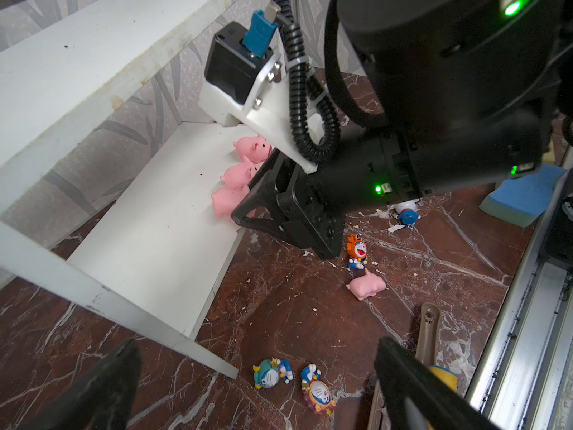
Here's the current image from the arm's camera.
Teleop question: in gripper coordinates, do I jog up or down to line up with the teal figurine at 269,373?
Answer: down
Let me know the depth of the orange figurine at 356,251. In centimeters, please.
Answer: 36.9
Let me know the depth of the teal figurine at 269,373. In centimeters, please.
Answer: 30.0
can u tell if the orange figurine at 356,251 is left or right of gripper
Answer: right
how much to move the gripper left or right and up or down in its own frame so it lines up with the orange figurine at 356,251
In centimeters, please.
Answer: 15.4 right, 12.6 down
